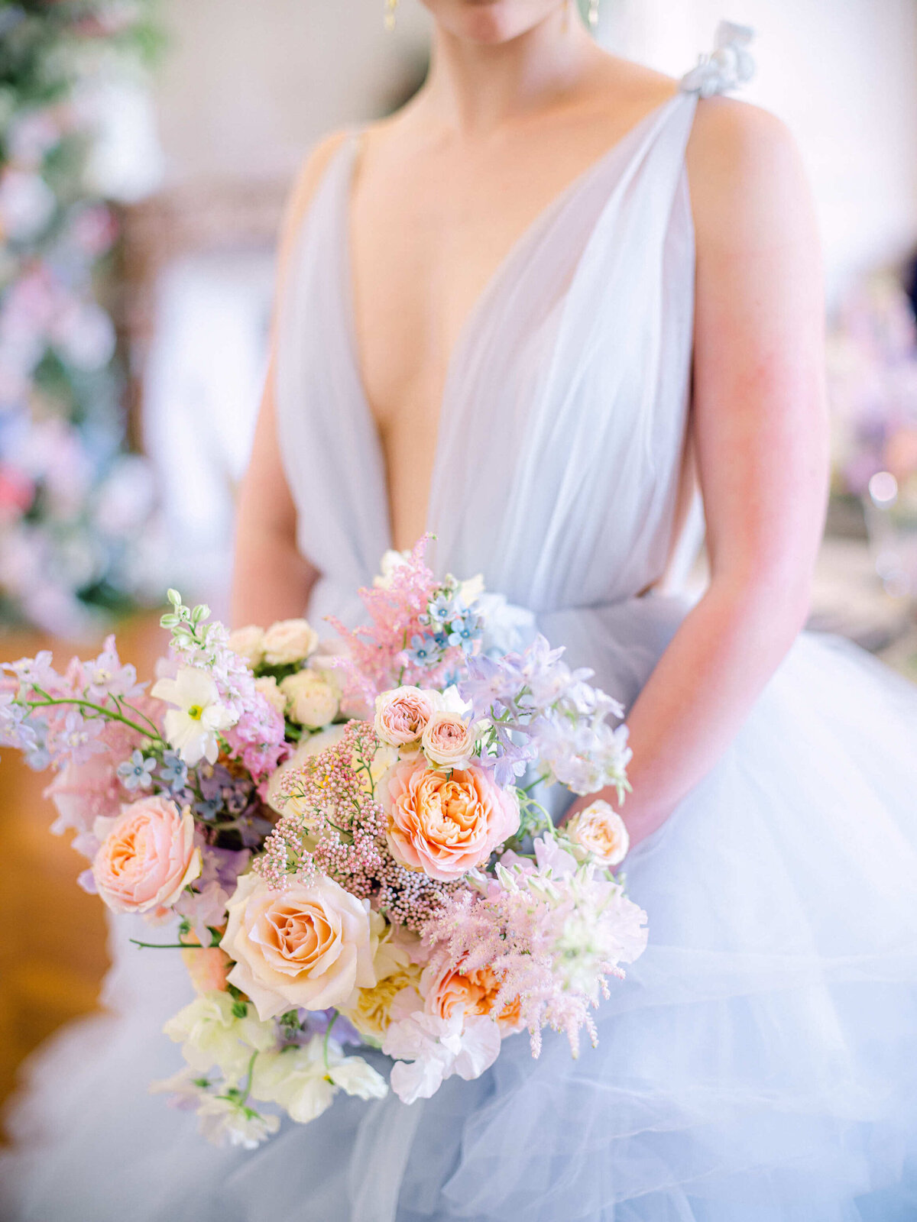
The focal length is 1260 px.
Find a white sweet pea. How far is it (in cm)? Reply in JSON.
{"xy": [438, 1050], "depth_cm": 64.7}
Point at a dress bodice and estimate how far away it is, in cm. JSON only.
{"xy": [516, 389], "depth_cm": 83.4}
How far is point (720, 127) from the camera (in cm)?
79.9
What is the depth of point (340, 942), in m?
0.63
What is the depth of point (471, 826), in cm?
61.7
